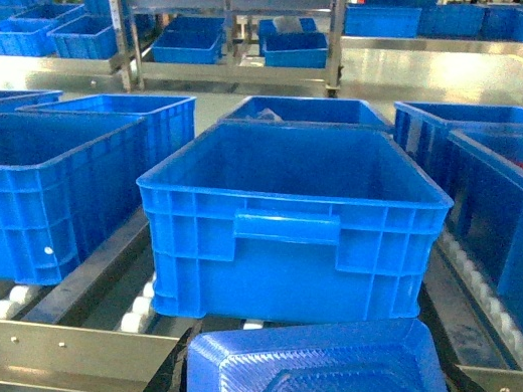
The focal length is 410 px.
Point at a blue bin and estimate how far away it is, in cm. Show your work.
Pixel: (283, 223)
Edge pixels: (149, 219), (440, 227)
Apparent span = sqrt((440 - 149)**2 + (227 - 219)**2) = 291 px
True span ~ 29.5 cm
Distance = focal length * true span / apparent span = 410 * 29.5 / 291 = 41.6 cm
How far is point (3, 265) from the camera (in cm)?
52.9
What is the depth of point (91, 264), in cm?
55.6
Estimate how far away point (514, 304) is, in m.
0.49
